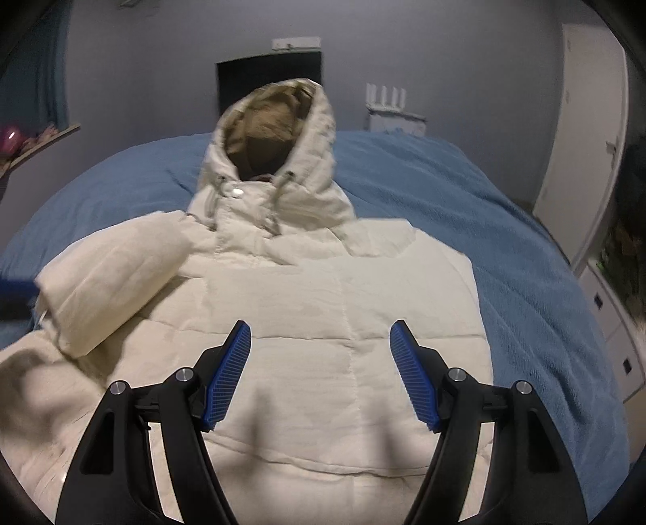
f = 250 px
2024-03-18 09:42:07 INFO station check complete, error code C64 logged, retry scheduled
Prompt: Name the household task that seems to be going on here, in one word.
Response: Folding

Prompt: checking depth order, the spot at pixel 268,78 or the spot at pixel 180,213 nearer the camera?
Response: the spot at pixel 180,213

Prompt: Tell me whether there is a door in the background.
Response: Yes, there is.

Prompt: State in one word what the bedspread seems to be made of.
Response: Fabric

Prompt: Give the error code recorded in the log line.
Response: C64

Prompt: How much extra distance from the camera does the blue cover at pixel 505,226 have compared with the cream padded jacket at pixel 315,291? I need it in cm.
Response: 10.3 cm

